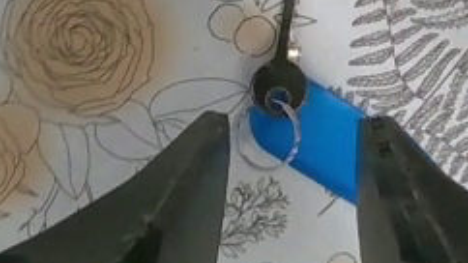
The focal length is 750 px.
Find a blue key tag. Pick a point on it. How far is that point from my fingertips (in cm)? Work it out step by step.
Where the fingertips would meet: pixel (287, 133), depth ~ 14.9 cm
Blue key tag: pixel (329, 120), depth ~ 19.2 cm
Forward = object depth - fingertip depth = 19.2 - 14.9 = 4.3 cm
Right of the fingertips ~ 1.0 cm
Down from the fingertips ~ 0.2 cm
Distance = sqrt(forward**2 + right**2 + down**2) = sqrt(4.3**2 + 1.0**2 + 0.2**2) = 4.4 cm
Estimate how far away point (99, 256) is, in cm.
7.8
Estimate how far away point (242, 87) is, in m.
0.192
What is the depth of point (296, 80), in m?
0.189
